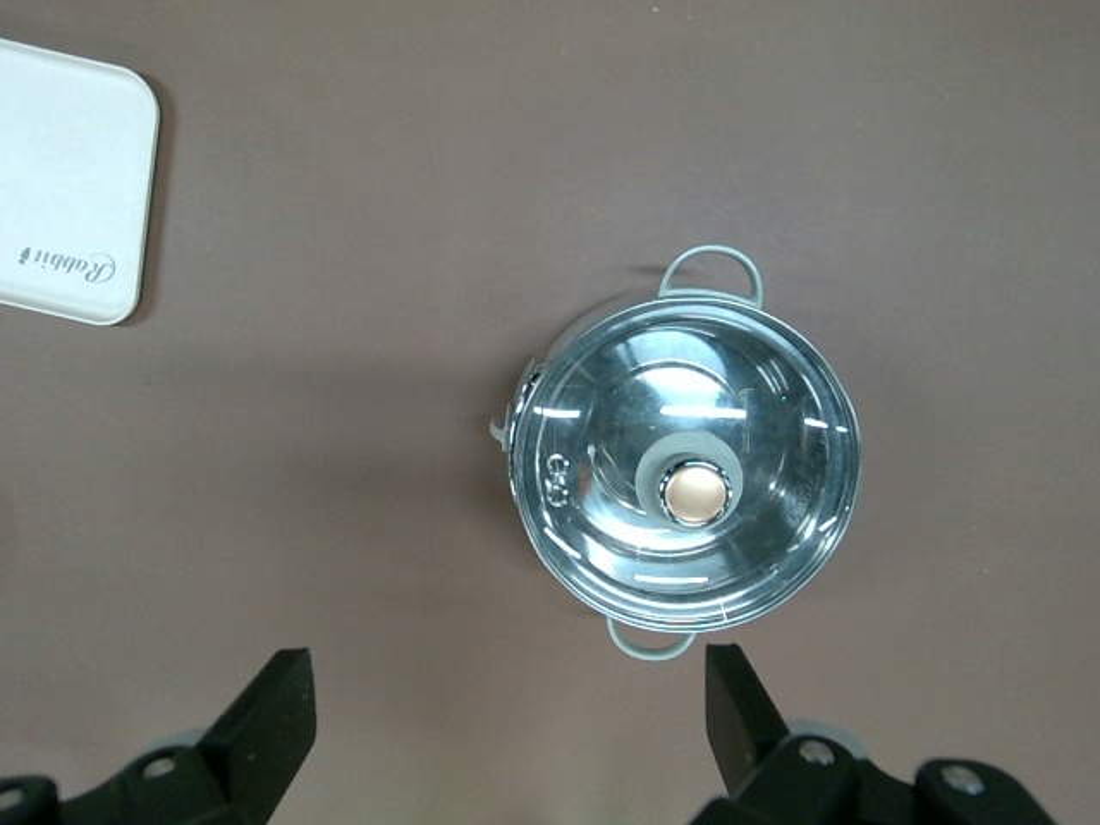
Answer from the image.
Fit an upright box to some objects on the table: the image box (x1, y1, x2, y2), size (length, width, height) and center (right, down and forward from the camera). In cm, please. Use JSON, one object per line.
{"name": "pot with glass lid", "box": [493, 246, 859, 660], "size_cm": [31.6, 24.2, 18.2], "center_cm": [11.0, 6.0, 50.8]}

